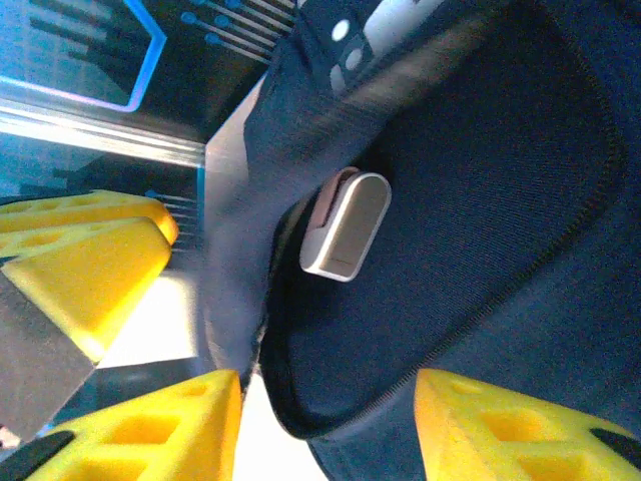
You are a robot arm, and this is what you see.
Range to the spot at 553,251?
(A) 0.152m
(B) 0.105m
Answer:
A
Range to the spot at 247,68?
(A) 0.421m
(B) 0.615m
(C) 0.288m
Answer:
B
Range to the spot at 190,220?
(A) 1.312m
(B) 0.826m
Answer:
B
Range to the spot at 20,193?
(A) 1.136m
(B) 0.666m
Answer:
B
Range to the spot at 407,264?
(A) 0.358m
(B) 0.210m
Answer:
B
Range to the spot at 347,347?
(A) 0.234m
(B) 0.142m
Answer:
A
